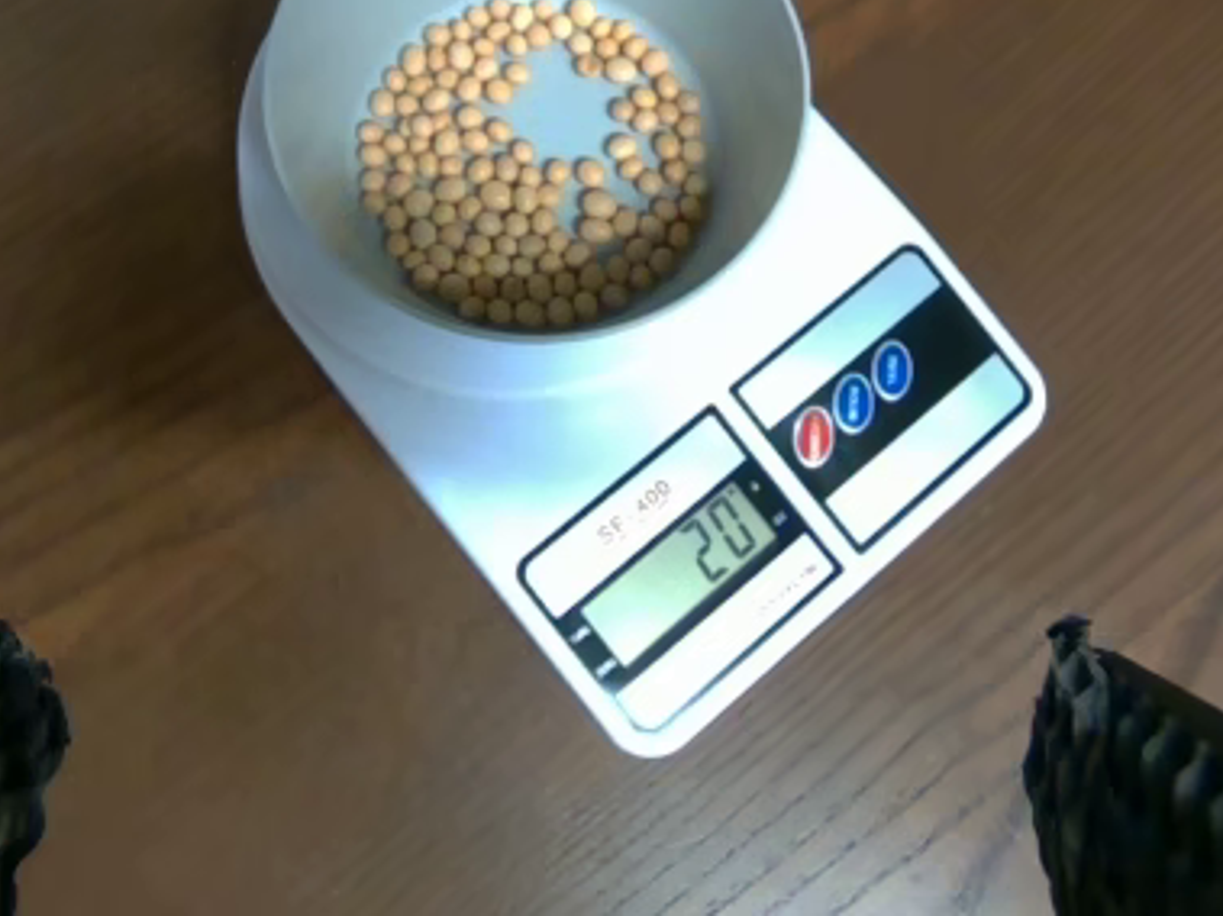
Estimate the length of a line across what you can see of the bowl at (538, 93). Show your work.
Actual size ≈ 12.0 cm
Edge pixels: (262, 93), (808, 93)
Apparent size = 808 - 262 = 546 px
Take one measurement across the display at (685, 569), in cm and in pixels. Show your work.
Actual size ≈ 5.2 cm
Edge pixels: (603, 638), (757, 510)
Apparent size = sqrt((757 - 603)^2 + (638 - 510)^2) = 200 px
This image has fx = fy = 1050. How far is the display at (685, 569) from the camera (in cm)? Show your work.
Depth = focal length * actual size / apparent size = 1050 * 5.2 / 200 = 27.3 cm
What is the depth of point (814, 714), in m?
0.278
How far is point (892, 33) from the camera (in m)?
0.329
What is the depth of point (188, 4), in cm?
32.3
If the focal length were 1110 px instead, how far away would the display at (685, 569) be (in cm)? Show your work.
Depth = focal length * actual size / apparent size = 1110 * 5.2 / 200 = 28.9 cm
